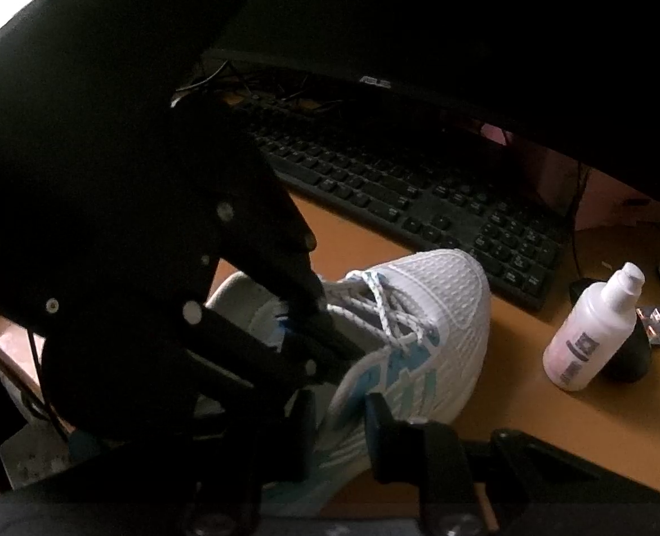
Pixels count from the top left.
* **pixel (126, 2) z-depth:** 2.3 in
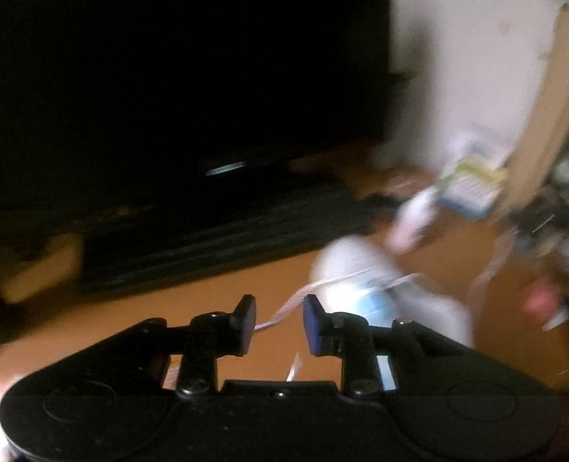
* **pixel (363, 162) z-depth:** 23.9 in
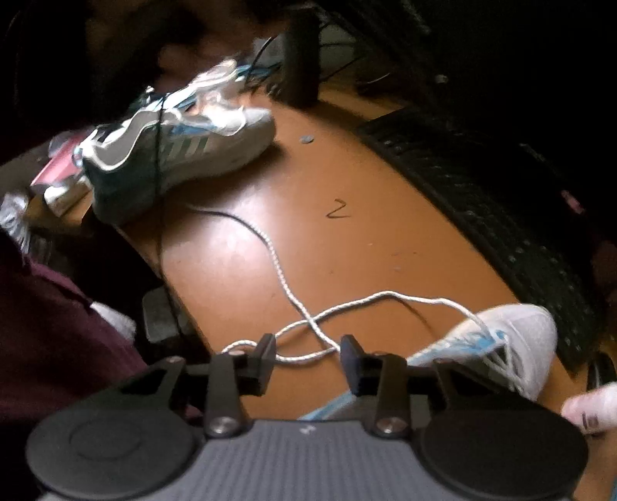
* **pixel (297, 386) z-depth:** 8.8 in
